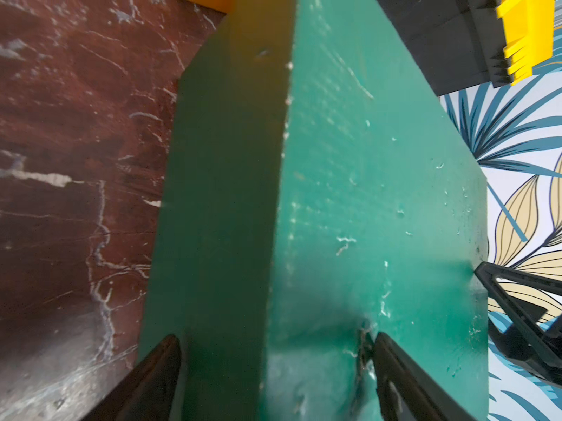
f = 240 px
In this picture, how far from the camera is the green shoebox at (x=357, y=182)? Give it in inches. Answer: Approx. 3.8 inches
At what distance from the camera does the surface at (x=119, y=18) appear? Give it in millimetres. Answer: Approx. 137 millimetres
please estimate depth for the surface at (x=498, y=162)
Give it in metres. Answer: Approx. 0.563 metres
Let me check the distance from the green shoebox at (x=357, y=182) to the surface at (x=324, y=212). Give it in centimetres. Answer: Approx. 2.4 centimetres
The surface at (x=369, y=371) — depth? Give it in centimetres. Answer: Approx. 10.0 centimetres
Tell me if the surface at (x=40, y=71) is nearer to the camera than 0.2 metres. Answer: Yes
